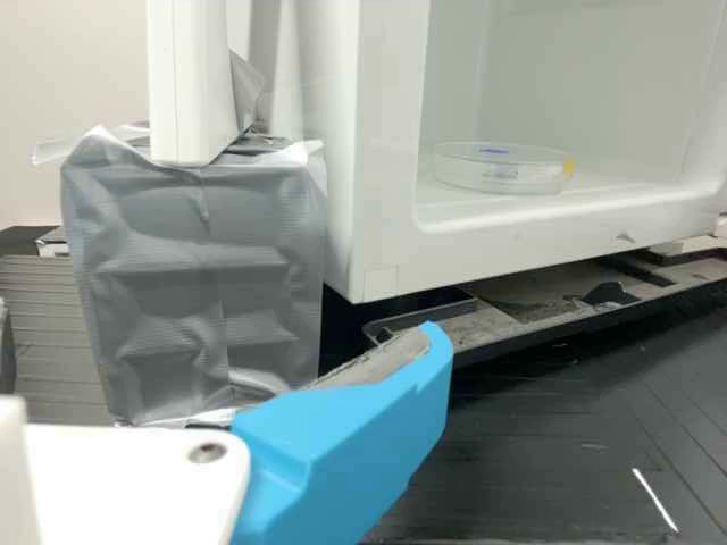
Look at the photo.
Question: What's the z-distance of the spot at pixel x=395, y=18 from the camera in centimetres? Tell me briefly.
Answer: Approximately 19.0 cm.

Question: ok so the spot at pixel x=384, y=90 and the spot at pixel x=541, y=378, which one is further away from the camera in this shot
Tell me briefly.
Answer: The spot at pixel x=541, y=378, I'd say.

Question: How far does the spot at pixel x=686, y=161 lie from the point of view of this shot in centimetres? Tell me briefly.
Answer: Roughly 38.3 cm.

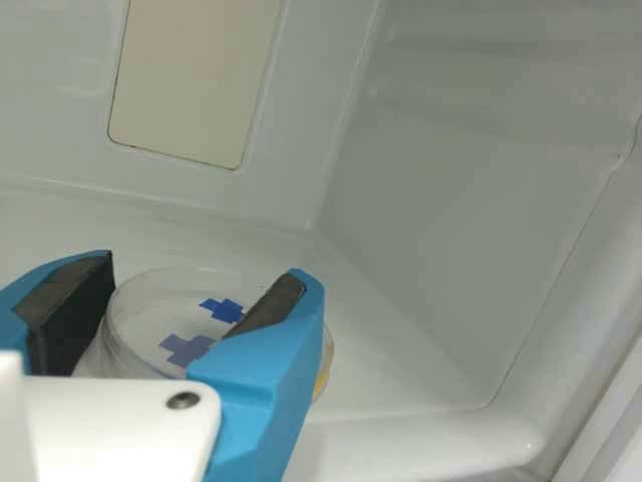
Question: What's the z-distance of the spot at pixel x=585, y=31 from the camera in centimetres? Tell me briefly.
Answer: Approximately 19.9 cm.

Question: How far does the spot at pixel x=256, y=388 lie from the point of view of this shot in centimetres? Tell me briefly.
Answer: Roughly 7.1 cm.

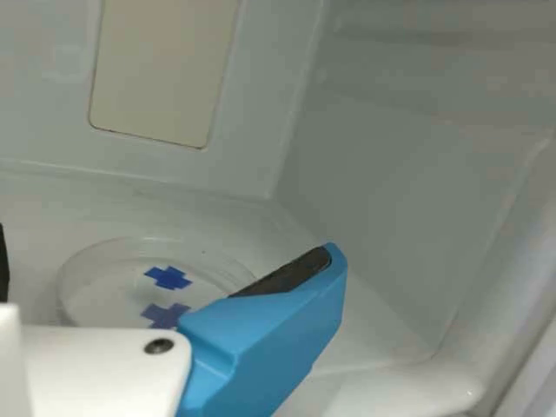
Question: What's the z-distance of the spot at pixel x=346, y=184 from the camera in centimetres? Tell me briefly.
Answer: Approximately 31.9 cm.

Question: How far does the spot at pixel x=50, y=50 lie from the point of view of this shot in centimetres? Tell me briefly.
Answer: Roughly 31.7 cm.

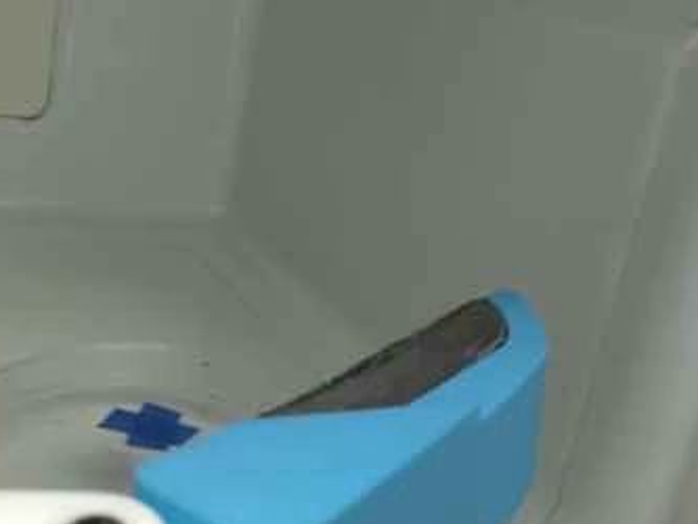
Question: What's the z-distance of the spot at pixel x=401, y=239 from the camera in centimetres? Tell me briefly.
Answer: Approximately 31.7 cm.

Question: How far does the spot at pixel x=128, y=45 lie from the point of view of this shot in centimetres? Tell me briefly.
Answer: Roughly 40.5 cm.

